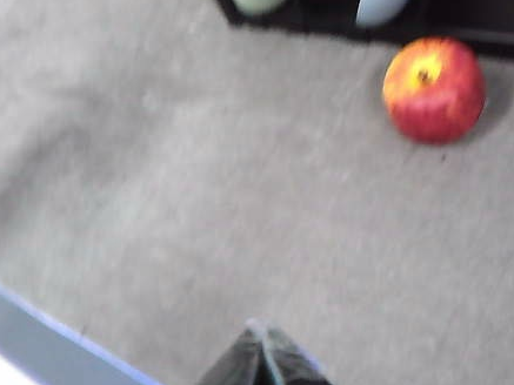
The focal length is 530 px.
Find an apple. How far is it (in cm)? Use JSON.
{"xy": [434, 82], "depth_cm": 36.9}
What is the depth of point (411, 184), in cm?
41.1
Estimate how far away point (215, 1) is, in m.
0.60
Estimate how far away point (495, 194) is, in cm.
38.3
